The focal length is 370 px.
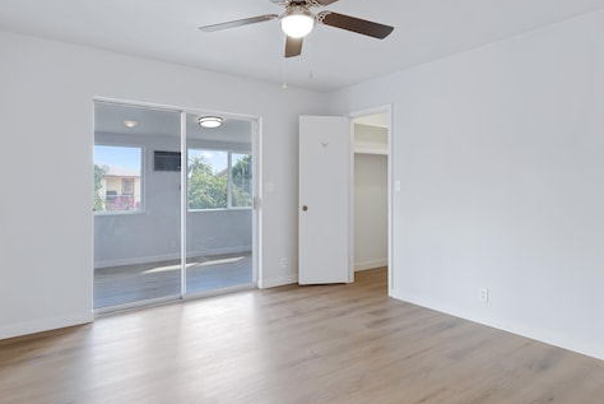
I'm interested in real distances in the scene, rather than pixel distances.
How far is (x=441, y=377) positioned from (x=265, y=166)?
2984 millimetres

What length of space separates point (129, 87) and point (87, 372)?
8.57ft

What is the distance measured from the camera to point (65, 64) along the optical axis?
324 cm

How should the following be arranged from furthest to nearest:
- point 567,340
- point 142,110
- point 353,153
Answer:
point 353,153
point 142,110
point 567,340

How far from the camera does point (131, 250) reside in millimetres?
3853

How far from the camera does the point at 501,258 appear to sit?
365 centimetres

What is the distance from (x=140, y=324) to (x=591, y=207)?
391cm

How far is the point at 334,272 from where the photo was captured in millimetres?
5075

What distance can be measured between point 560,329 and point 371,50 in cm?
290

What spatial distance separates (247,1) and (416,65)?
2305 mm

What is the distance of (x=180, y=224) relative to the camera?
4154 millimetres

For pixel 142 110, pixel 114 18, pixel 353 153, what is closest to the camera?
pixel 114 18

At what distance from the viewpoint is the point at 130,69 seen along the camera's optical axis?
11.9 feet

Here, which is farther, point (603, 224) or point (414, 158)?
point (414, 158)

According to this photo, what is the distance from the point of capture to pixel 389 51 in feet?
12.2

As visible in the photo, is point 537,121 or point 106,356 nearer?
point 106,356

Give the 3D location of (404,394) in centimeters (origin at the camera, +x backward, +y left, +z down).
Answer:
(-248, -63, 119)

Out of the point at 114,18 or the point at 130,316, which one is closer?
the point at 114,18

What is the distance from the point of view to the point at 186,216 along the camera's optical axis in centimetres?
420

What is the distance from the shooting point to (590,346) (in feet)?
10.4

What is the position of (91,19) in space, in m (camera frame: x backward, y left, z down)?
(-2.78, 1.69, -1.46)

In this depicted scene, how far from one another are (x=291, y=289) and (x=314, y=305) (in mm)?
652

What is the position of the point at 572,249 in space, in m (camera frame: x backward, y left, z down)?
(-3.22, -2.13, 0.36)
